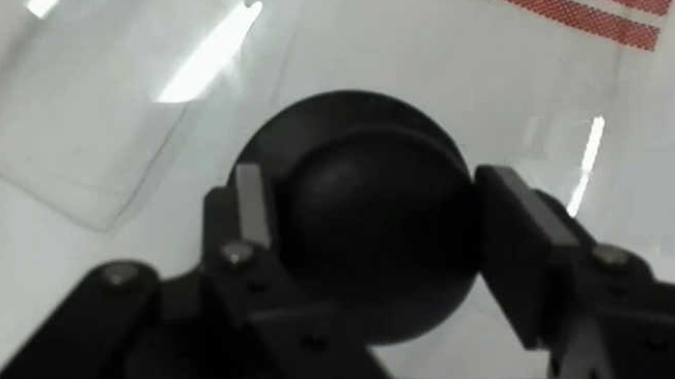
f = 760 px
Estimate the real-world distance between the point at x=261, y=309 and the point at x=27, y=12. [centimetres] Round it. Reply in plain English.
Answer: Between the point at x=261, y=309 and the point at x=27, y=12, the distance is 22 centimetres.
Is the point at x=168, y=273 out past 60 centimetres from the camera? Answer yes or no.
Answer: No.
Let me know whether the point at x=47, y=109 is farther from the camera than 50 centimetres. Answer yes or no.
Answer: No.
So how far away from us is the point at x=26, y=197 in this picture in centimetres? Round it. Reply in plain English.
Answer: The range from the camera to the point at x=26, y=197 is 29 centimetres.
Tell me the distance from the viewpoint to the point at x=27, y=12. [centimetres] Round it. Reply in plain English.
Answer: The z-distance from the camera to the point at x=27, y=12 is 28 centimetres.
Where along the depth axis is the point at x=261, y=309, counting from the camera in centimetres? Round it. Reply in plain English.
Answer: The scene depth at the point at x=261, y=309 is 11 centimetres.
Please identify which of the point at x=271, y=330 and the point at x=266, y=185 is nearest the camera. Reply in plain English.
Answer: Weighing the point at x=271, y=330 against the point at x=266, y=185 for camera distance, the nearer is the point at x=271, y=330.
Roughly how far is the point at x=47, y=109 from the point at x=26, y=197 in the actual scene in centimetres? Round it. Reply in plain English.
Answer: The distance separating the point at x=47, y=109 and the point at x=26, y=197 is roughly 4 centimetres.
